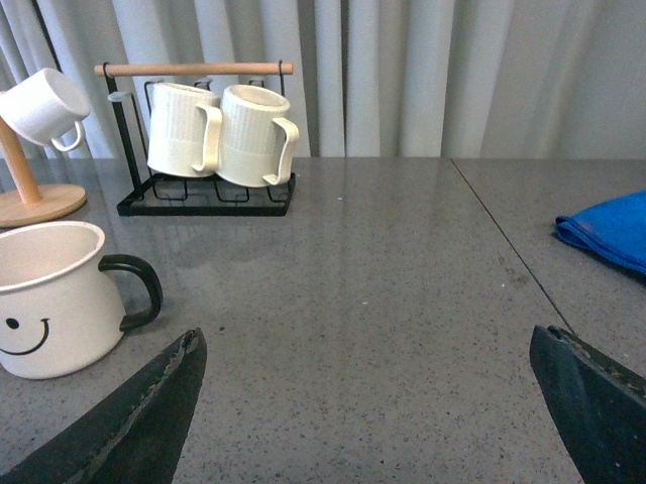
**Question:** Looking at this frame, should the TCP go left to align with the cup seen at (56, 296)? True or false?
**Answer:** true

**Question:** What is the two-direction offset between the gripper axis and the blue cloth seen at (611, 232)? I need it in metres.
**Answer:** Go 0.301 m right and 0.132 m down.

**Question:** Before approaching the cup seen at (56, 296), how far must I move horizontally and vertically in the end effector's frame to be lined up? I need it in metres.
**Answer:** Move the gripper 0.184 m left and 0.090 m down.

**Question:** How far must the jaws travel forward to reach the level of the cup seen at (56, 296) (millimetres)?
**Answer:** About 134 mm, forward only.

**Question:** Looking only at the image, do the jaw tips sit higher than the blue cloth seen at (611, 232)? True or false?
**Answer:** False.

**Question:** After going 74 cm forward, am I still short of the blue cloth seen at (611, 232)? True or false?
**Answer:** false

